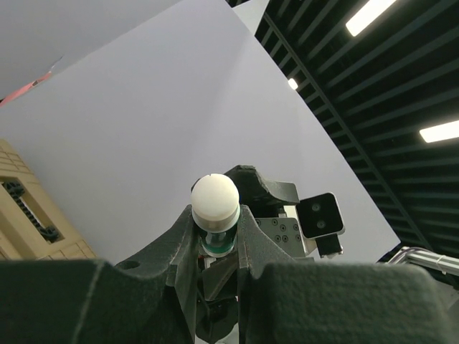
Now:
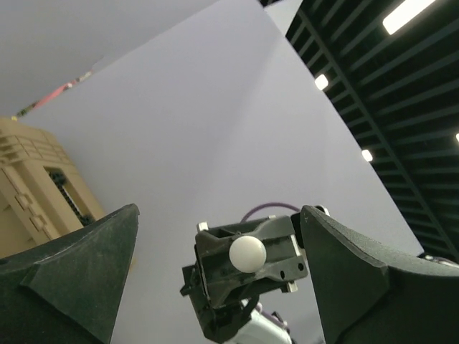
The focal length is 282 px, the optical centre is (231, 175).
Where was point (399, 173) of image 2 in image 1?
[370, 171]
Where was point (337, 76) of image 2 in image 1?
[306, 78]
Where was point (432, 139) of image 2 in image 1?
[398, 136]
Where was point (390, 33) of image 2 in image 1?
[354, 35]
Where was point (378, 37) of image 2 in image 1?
[342, 40]
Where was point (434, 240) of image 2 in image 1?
[407, 233]
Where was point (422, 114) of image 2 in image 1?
[388, 112]
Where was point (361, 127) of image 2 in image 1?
[332, 128]
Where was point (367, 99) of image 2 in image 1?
[336, 100]
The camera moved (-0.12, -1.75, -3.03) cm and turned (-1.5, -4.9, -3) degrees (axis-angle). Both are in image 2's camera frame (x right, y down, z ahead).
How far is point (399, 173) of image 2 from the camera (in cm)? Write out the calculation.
Same point in image 1: (370, 171)
Lens distortion: small
Without the rotation = (370, 171) rotated by (1.5, 4.9, 3) degrees = (402, 172)
Disparity in x = 402 - 399 = 3 px, too small to triangulate
Estimated depth ≈ 264.4 cm
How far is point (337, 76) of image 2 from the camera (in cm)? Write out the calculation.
Same point in image 1: (306, 78)
Lens distortion: small
Without the rotation = (306, 78) rotated by (1.5, 4.9, 3) degrees = (339, 72)
Disparity in y = 72 - 76 = -4 px, too small to triangulate
Estimated depth ≈ 262.3 cm
